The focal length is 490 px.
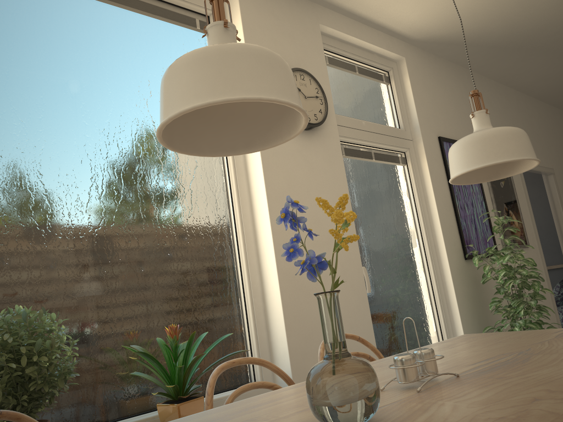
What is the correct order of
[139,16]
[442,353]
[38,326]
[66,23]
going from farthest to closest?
[139,16] > [66,23] > [38,326] > [442,353]

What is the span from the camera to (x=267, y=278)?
2523 mm

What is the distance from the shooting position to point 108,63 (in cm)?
233

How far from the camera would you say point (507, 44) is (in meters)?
4.25

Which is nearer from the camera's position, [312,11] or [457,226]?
[312,11]

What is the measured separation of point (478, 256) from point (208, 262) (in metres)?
2.07

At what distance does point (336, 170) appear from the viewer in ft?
9.75

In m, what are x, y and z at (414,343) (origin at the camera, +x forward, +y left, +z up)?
(3.26, -0.89, -0.91)

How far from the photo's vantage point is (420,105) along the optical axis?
3.86 m

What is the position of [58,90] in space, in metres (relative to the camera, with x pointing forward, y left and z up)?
(2.13, 0.98, 0.51)

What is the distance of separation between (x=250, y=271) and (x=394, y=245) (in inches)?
49.8

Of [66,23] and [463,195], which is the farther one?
[463,195]

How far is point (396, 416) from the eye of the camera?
78 cm

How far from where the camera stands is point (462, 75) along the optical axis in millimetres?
4525

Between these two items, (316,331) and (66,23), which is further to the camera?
(316,331)

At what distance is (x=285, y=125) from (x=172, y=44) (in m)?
2.04

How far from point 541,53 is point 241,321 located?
153 inches

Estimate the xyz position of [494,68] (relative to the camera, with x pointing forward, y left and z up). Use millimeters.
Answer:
(4707, -2057, 1343)

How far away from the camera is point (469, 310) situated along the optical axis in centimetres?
359

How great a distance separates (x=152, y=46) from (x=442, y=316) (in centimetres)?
262

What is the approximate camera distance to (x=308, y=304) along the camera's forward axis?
8.38 ft

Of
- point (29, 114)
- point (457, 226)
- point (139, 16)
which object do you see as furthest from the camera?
point (457, 226)

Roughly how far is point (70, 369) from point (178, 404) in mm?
422
